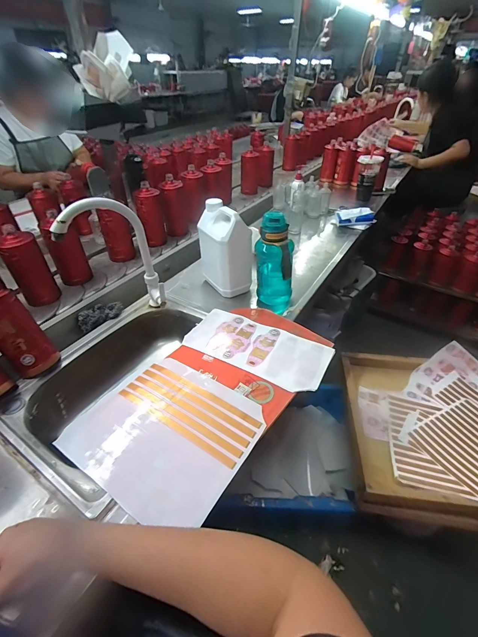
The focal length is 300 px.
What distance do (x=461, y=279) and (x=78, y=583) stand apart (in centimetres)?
181.8

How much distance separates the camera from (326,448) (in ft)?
3.209

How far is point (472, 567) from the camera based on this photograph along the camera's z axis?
2.765ft

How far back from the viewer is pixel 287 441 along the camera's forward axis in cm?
100.3

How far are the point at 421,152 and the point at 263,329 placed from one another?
7.466ft

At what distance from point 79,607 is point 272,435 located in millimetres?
725

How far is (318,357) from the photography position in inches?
25.74

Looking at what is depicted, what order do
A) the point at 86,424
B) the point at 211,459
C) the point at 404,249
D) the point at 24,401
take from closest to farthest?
the point at 211,459 → the point at 86,424 → the point at 24,401 → the point at 404,249

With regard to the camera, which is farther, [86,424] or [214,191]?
[214,191]

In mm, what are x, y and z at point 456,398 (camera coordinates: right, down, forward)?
(607, 223, 834)

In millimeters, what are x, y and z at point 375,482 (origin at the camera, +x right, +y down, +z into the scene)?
(292, 350, 640)

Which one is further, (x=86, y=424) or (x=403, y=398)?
(x=403, y=398)

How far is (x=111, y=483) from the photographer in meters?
0.456

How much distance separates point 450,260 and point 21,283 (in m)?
1.804

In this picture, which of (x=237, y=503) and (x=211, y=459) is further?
(x=237, y=503)

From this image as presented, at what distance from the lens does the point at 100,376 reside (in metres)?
0.755

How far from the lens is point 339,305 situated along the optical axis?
121.4 cm

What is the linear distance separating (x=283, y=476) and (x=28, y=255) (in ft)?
3.177

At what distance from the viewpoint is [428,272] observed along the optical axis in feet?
5.169

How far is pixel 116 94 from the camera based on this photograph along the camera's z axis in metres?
0.922

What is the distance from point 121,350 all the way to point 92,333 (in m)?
0.083

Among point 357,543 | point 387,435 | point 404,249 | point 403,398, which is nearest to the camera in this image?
point 387,435

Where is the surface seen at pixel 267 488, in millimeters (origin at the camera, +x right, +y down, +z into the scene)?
(87, 519, 913)
